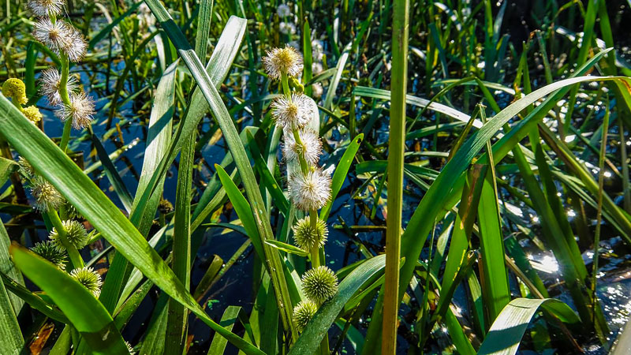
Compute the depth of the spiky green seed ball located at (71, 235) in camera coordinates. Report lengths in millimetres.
Around 263 mm.
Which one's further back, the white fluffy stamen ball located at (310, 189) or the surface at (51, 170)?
The white fluffy stamen ball located at (310, 189).
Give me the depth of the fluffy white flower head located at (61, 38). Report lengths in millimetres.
Around 242 mm.
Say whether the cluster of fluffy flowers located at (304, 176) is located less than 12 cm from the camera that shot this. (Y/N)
N.
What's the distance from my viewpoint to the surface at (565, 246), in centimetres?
Around 35.4 cm.
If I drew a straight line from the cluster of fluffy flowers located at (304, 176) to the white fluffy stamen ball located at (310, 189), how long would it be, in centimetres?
Around 0.8 cm.
